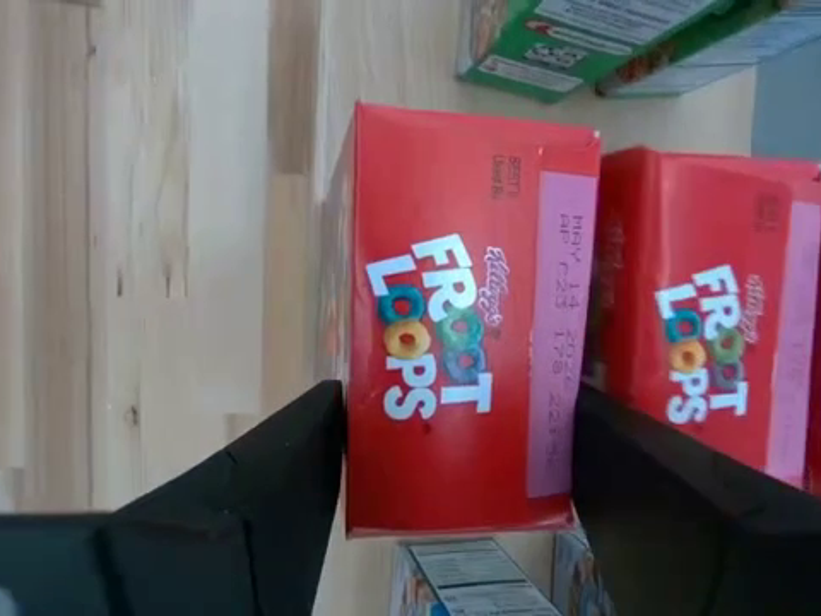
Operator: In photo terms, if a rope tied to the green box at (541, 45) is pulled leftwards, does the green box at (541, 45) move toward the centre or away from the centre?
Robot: toward the centre
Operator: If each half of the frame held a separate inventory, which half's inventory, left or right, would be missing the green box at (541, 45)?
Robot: left
